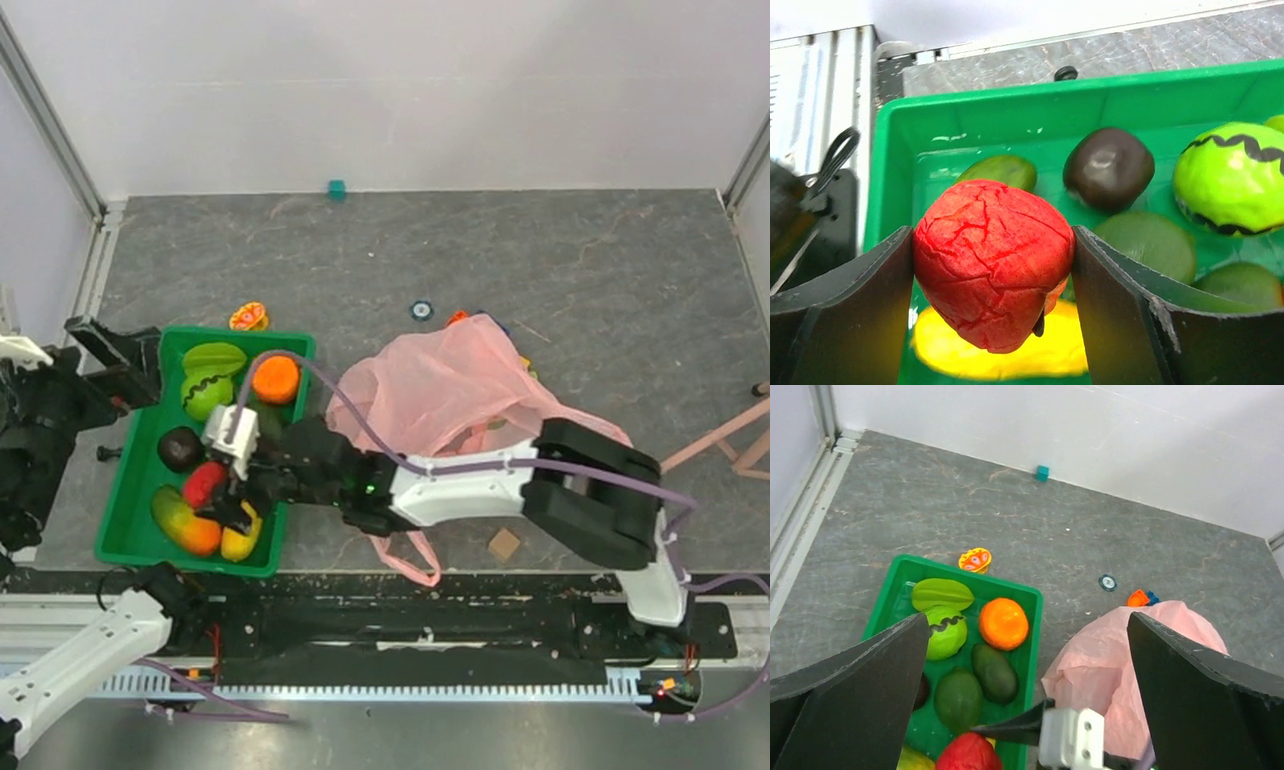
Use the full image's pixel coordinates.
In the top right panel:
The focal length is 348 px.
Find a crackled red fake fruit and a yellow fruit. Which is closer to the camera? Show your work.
Crackled red fake fruit: at (988, 256), depth ≈ 11.3 cm
Yellow fruit: at (963, 356), depth ≈ 20.6 cm
Comparison: 11.3 < 20.6
Answer: crackled red fake fruit
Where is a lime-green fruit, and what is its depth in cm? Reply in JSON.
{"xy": [1241, 175], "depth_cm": 21.4}
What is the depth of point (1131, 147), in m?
0.247
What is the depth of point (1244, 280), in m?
0.211
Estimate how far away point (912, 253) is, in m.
0.131
